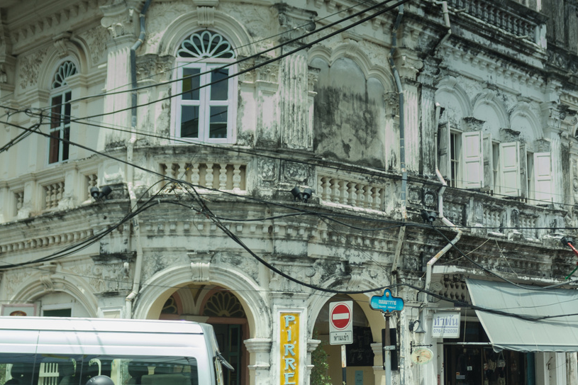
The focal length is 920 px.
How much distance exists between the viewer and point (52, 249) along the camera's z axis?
726 inches

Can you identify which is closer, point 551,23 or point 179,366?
point 179,366

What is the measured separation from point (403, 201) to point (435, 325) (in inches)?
104

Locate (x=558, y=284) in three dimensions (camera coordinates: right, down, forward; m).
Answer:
(6.54, 2.25, 21.91)

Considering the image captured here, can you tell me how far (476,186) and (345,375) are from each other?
6.93 metres

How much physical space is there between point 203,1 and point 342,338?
666 centimetres

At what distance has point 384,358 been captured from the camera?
17609 millimetres

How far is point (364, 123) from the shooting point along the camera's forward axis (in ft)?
61.9

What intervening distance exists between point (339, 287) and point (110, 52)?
609cm

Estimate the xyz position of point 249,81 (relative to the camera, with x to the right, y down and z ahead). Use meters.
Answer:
(-0.72, -2.03, 17.11)

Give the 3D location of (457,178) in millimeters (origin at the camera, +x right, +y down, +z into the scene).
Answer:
(3841, -322, 20754)

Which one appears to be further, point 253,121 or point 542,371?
point 542,371

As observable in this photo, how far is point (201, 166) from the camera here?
16.7 meters

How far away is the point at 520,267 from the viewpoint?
2132 centimetres

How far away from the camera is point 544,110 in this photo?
76.1ft

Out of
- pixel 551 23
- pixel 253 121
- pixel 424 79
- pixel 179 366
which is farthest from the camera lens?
pixel 551 23

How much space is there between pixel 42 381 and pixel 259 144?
6361 millimetres

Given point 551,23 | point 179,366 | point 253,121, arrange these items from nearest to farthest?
point 179,366, point 253,121, point 551,23

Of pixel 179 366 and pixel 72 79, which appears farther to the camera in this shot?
pixel 72 79

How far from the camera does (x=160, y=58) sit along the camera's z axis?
56.3ft

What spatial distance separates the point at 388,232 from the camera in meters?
18.4

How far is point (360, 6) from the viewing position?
18.8 m

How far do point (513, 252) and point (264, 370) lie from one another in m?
7.62
